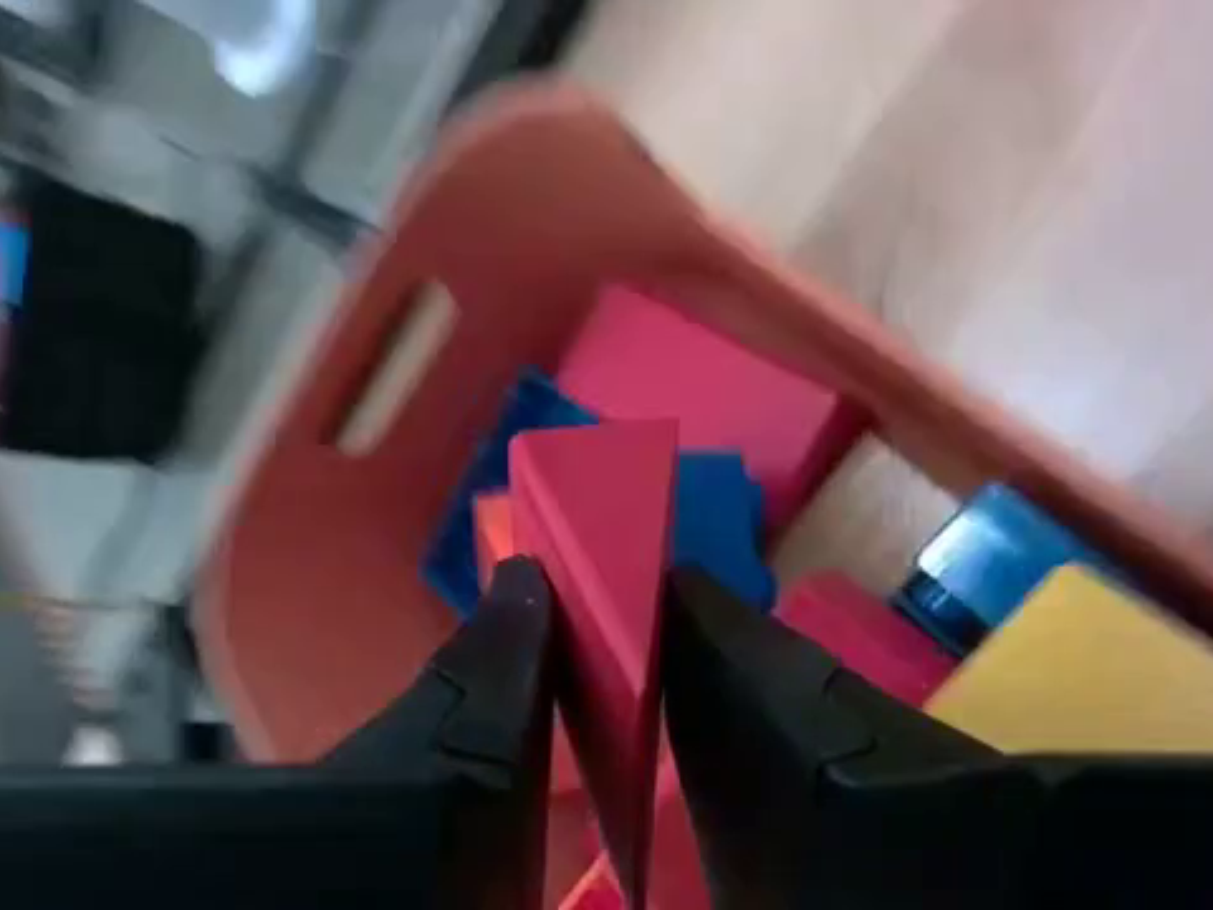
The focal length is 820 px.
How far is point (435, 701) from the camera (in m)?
0.068
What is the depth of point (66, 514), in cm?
215.8
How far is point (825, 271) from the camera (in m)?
0.194
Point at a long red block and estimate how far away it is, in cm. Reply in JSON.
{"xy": [595, 471], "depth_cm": 10.7}
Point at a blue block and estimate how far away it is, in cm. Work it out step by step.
Pixel: (986, 559)
Endpoints: (937, 640), (1055, 522)
Size in pixels = sqrt((1055 - 937)^2 + (640 - 522)^2) = 167 px
Physical size ≈ 2.8 cm
Distance from the camera = focal length * physical size / size in pixels = 820 * 2.8 / 167 = 13.7 cm
